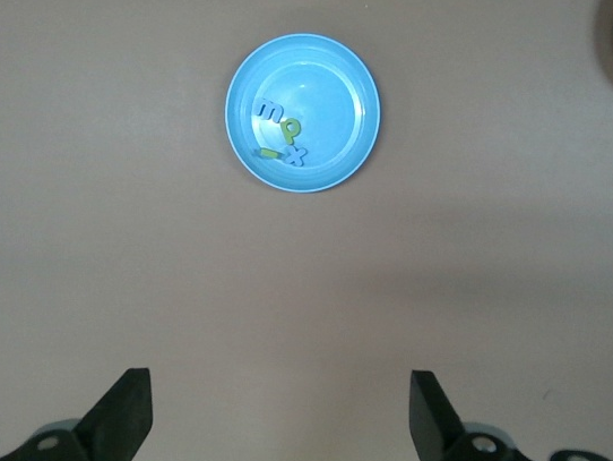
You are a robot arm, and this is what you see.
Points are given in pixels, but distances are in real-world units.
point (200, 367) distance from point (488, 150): 50.9 cm
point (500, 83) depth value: 56.9 cm
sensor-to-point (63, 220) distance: 61.9 cm
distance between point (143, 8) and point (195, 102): 13.7 cm
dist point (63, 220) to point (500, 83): 62.6 cm
